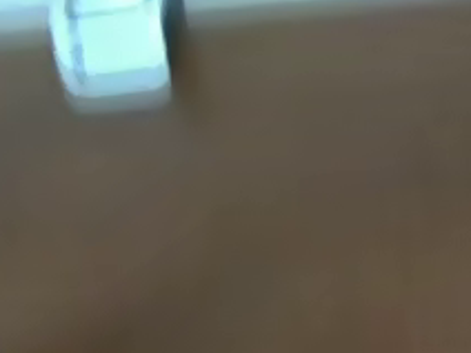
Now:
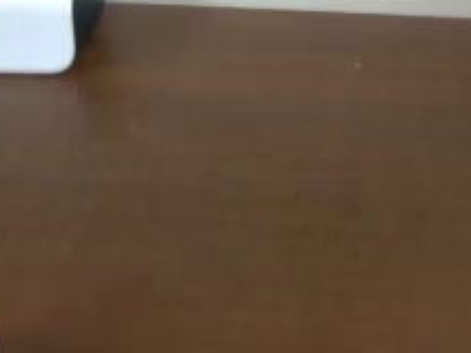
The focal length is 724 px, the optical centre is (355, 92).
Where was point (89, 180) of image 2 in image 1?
[204, 179]
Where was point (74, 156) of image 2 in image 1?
[187, 159]
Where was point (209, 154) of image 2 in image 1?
[299, 140]
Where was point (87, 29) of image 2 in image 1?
[175, 35]
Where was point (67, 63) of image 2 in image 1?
[165, 78]
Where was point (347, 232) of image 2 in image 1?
[425, 193]
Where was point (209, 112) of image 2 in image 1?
[292, 101]
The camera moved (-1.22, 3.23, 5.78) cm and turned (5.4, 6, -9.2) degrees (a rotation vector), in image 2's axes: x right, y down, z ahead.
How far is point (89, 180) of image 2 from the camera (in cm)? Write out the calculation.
In image 1: (204, 179)
Lens distortion: small
Without the rotation = (204, 179) rotated by (-5.4, -6, 9.2) degrees = (102, 220)
Parallax in y = 220 - 180 = 40 px
Pixels from centre = 220 - 92 = 128 px
Depth = (focal length * move down - pixels from centre * move ahead) / parallax = (724 * 3.23 - 128 * 5.78) / 40 = (2338.52 - 739.84) / 40 = 1598.68 / 40 = 40.0 cm
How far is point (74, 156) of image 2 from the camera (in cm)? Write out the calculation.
In image 1: (187, 159)
Lens distortion: small
Without the rotation = (187, 159) rotated by (-5.4, -6, 9.2) degrees = (88, 196)
Parallax in y = 196 - 156 = 40 px
Pixels from centre = 196 - 92 = 104 px
Depth = (focal length * move down - pixels from centre * move ahead) / parallax = (724 * 3.23 - 104 * 5.78) / 40 = (2338.52 - 601.12) / 40 = 1737.4 / 40 = 43.4 cm
